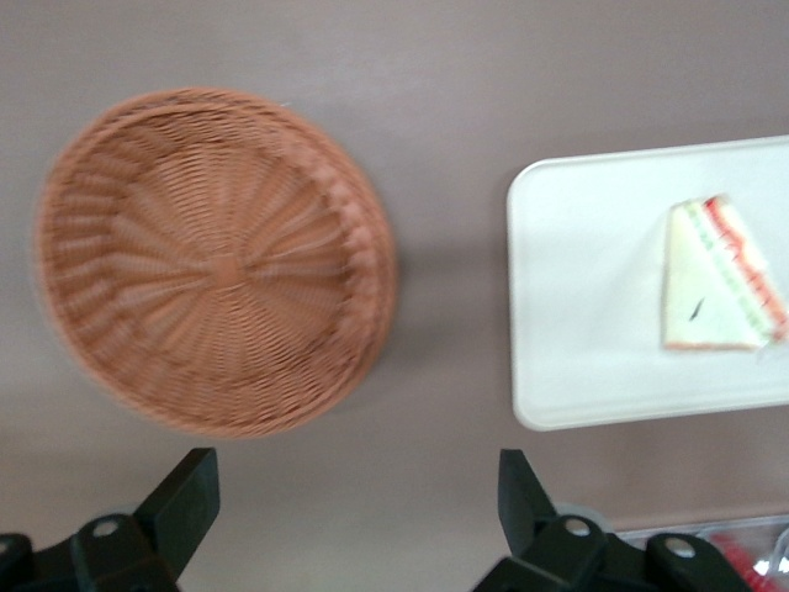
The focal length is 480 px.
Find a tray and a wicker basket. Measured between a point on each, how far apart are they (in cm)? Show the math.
Tray: at (587, 216), depth ~ 44.2 cm
Wicker basket: at (217, 274), depth ~ 43.3 cm
Offset across the image ~ 34.4 cm
Depth offset = 44.2 - 43.3 = 0.9 cm
Straight-line distance = sqrt(offset across the image**2 + depth offset**2) = sqrt(34.4**2 + 0.9**2) = 34.4 cm
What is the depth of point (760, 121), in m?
0.425
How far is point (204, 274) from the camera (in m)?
0.433
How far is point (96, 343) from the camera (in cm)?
41.6
